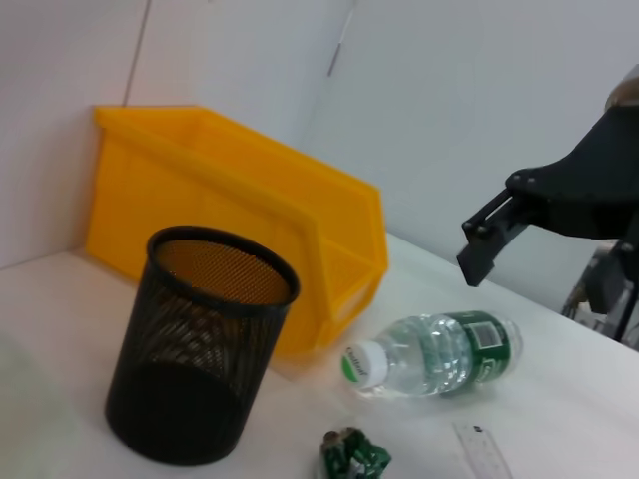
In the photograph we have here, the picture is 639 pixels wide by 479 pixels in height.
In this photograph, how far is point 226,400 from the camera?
0.315 m

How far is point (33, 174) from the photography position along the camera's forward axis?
41.2 cm

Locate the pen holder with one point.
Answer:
(201, 360)

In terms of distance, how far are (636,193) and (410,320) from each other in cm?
21.0

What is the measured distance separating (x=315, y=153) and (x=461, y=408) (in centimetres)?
47.0

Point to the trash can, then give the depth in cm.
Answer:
[240, 201], 40.8 cm

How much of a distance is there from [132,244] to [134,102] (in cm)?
11.2

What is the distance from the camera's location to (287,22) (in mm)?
644

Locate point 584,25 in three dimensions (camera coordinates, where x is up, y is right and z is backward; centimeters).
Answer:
(24.7, 31.0, -69.9)

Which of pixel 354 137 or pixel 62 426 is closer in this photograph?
pixel 62 426

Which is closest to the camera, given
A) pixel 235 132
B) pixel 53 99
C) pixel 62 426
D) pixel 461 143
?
pixel 62 426

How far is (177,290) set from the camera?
0.934 feet

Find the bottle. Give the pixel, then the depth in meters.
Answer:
[439, 355], 0.450 meters

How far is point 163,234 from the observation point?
0.322m

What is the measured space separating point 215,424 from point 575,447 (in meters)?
0.310

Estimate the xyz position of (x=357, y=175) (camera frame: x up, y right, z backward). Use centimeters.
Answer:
(9.2, 6.3, -83.8)

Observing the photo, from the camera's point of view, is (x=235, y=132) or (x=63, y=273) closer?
(x=63, y=273)

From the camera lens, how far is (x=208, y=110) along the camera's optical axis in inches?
21.77

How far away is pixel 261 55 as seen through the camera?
62.5 cm

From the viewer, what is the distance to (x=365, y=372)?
41.0cm
